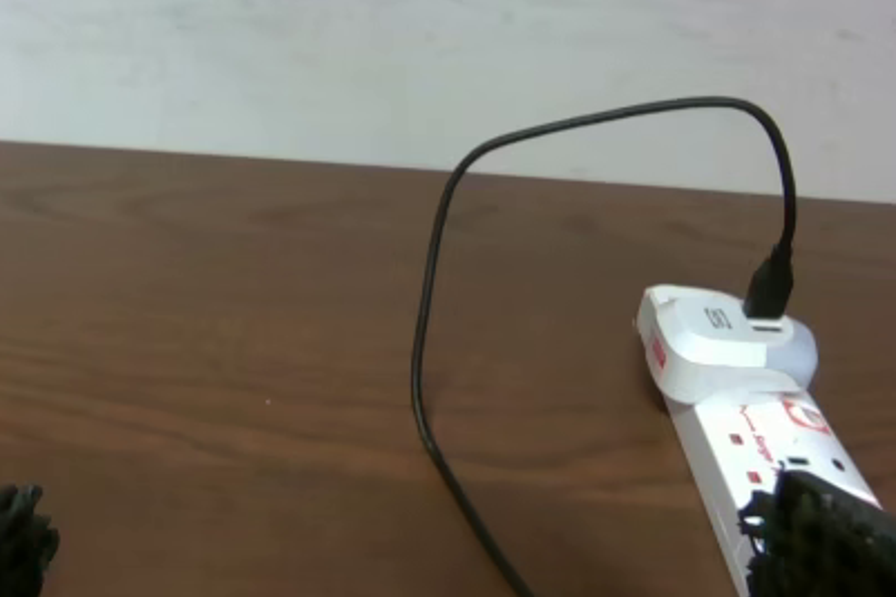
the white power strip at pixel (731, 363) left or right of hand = right
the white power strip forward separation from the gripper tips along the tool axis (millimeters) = 205
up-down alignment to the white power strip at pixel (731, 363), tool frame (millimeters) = down by 93
